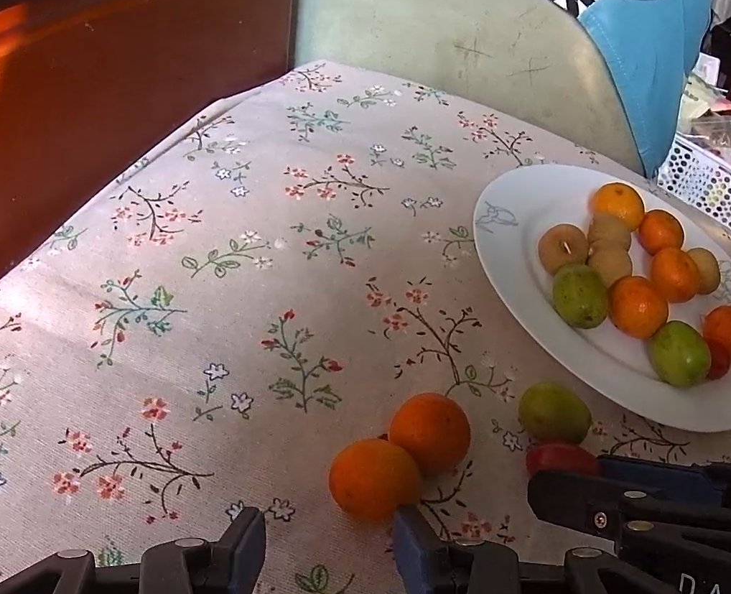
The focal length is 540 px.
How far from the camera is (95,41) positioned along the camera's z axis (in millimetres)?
243

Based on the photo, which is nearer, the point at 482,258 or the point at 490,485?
the point at 490,485

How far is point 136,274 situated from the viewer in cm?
24.4

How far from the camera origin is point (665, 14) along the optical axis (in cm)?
30.6

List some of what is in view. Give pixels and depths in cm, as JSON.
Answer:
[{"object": "red fruit", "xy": [559, 457], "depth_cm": 18.7}, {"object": "white plate", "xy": [508, 253], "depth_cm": 27.5}, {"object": "green fruit", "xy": [554, 411], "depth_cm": 20.1}]

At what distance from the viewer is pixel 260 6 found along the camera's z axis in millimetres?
366

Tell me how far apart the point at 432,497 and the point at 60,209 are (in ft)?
0.82

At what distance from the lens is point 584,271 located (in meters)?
0.25

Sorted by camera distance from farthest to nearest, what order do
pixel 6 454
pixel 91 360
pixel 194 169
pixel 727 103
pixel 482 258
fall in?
pixel 727 103 > pixel 194 169 > pixel 482 258 > pixel 91 360 > pixel 6 454

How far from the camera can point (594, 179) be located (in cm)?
34.5

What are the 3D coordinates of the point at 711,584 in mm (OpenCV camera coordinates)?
(75, 56, 83)

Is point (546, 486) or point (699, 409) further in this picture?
point (699, 409)

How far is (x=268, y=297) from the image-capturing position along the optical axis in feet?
0.81

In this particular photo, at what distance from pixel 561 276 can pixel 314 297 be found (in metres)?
0.12

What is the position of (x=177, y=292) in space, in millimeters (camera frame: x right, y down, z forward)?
(-87, -4, 240)

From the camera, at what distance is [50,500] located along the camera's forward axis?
15.8 cm

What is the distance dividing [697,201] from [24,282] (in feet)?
4.50

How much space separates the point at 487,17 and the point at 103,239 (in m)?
0.32
